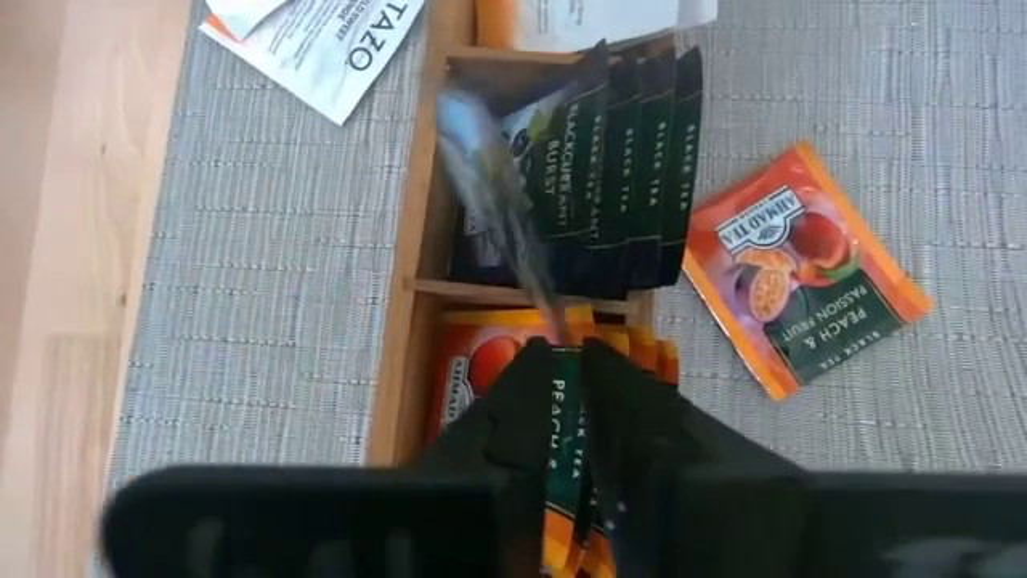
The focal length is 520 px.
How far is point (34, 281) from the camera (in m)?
0.225
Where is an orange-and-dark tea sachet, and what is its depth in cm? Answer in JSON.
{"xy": [804, 286], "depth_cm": 19.5}
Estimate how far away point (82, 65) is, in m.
0.237
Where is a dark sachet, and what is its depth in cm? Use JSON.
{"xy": [679, 190], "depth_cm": 13.9}
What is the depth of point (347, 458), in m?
0.202
